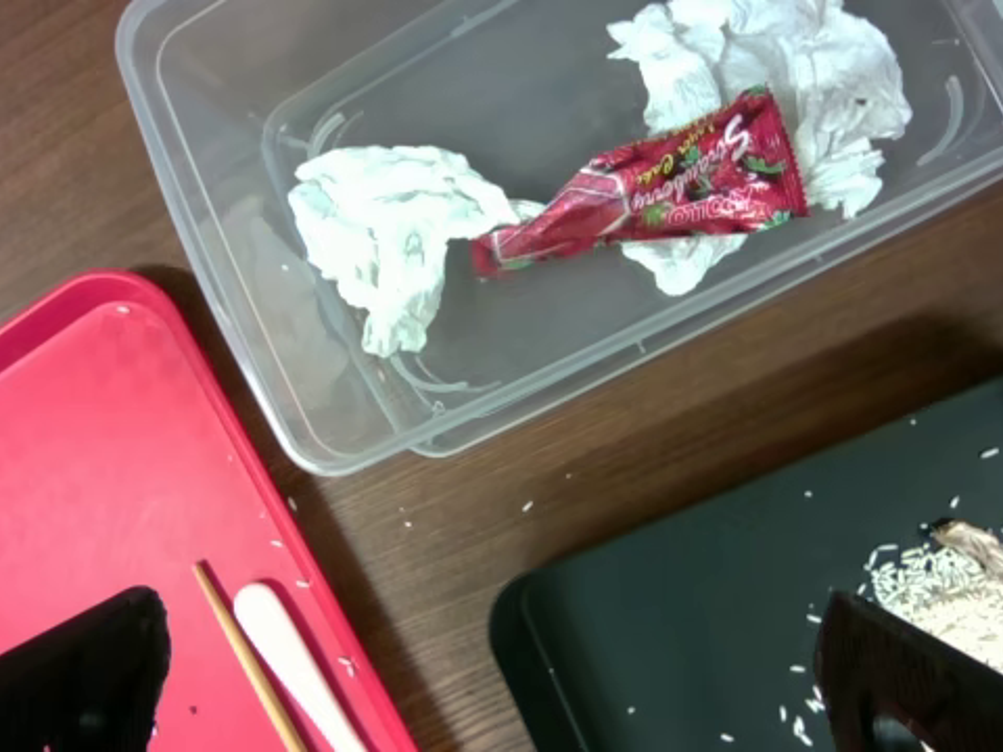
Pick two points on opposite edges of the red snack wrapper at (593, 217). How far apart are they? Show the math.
Real size ≈ 13.3 cm
Edge pixels: (474, 260), (789, 148)
Size in pixels = √((789 − 474)² + (260 − 148)²) = 334 px
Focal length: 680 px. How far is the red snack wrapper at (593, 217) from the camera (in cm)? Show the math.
Distance from the camera = focal length × real size ÷ size in pixels = 680 × 13.3 ÷ 334 = 27.1 cm
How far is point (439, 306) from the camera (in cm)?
31.5
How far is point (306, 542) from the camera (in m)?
0.326
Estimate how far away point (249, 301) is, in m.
0.235
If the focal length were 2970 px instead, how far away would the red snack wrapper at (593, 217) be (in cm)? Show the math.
Distance from the camera = focal length × real size ÷ size in pixels = 2970 × 13.3 ÷ 334 = 118.3 cm
